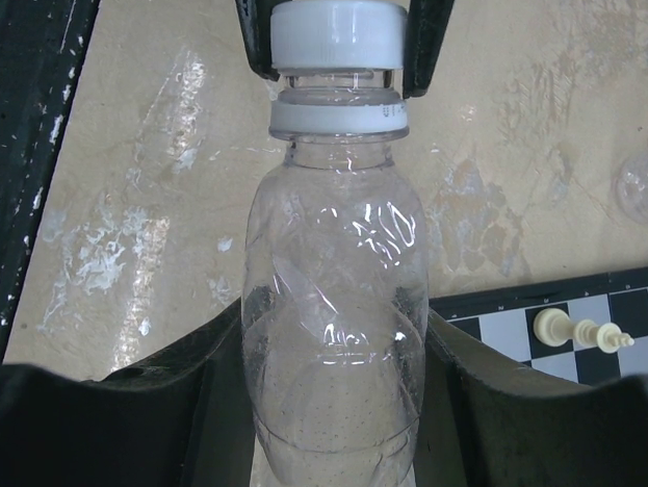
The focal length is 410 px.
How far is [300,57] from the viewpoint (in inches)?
3.15

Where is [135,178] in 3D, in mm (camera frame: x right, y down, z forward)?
(-117, -40, 258)

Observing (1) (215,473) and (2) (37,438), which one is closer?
(2) (37,438)

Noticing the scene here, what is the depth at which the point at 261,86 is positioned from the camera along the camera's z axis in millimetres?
276

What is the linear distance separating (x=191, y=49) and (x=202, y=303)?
165 mm

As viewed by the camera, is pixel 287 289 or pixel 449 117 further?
pixel 449 117

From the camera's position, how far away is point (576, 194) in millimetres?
316

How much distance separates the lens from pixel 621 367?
0.946ft

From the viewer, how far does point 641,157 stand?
0.330 metres

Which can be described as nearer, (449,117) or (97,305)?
(97,305)

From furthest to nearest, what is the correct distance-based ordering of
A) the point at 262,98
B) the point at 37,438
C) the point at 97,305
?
the point at 262,98 → the point at 97,305 → the point at 37,438

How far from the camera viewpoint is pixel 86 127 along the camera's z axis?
25.4 centimetres

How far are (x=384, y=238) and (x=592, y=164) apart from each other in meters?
0.315

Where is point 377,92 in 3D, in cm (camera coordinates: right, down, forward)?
(1.1, -3.1, 8.4)

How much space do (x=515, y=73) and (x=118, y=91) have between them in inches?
11.23

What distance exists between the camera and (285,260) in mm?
87

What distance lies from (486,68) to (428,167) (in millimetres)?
94

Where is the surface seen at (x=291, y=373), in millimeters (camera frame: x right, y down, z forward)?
(-7, 28, 88)

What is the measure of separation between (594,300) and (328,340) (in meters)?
0.282

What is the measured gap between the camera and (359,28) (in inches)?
3.05

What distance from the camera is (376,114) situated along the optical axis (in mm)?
84

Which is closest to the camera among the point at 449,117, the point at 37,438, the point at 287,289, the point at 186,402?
the point at 37,438

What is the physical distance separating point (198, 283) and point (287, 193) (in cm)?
18.9
